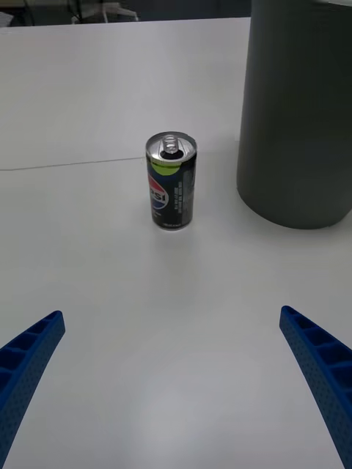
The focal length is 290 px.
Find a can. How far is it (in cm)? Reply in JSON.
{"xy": [170, 182], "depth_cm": 29.8}
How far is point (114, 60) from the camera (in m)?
0.637
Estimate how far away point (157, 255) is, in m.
0.331
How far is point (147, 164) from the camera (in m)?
0.298
